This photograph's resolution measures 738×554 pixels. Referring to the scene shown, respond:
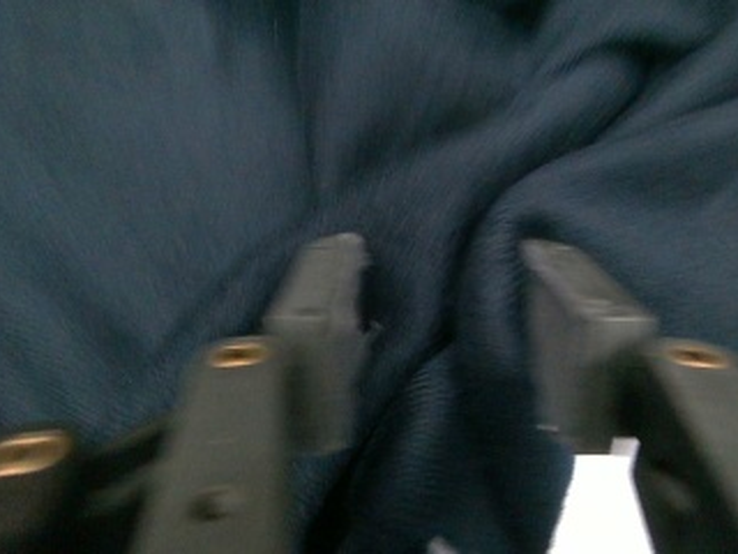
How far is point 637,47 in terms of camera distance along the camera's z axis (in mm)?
128

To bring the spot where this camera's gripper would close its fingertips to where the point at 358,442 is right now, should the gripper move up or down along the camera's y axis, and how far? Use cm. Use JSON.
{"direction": "down", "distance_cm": 3.2}

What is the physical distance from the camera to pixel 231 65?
0.149 meters

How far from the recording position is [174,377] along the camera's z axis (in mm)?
113

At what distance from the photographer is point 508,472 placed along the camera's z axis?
0.101 m

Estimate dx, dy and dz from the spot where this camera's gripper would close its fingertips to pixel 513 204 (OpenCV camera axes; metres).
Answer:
(0.016, -0.019, 0.004)

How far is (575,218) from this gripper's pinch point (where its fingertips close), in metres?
0.035

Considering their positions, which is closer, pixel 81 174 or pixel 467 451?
pixel 467 451

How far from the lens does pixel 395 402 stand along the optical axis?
4.24 inches

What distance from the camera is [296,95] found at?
143 millimetres

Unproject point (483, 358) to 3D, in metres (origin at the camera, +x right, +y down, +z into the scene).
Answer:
(0.024, 0.017, 0.105)

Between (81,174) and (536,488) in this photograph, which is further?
(81,174)

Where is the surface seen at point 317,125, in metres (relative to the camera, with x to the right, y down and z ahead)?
(-0.014, -0.041, 0.136)

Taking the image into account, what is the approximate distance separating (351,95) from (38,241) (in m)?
0.088

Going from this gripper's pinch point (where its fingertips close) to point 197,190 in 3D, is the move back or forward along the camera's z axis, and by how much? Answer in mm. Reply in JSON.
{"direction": "forward", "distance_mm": 28}

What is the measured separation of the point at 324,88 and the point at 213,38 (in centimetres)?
4.3

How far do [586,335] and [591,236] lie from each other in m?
0.046

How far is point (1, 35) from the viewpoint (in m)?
0.158

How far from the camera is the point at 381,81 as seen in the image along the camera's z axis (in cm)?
13.1

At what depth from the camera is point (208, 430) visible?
0.062 meters

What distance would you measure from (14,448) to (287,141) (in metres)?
0.098

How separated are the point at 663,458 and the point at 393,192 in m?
0.082

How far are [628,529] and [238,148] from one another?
131 millimetres

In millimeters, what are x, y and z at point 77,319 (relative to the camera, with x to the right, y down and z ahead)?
(-70, 10, 125)
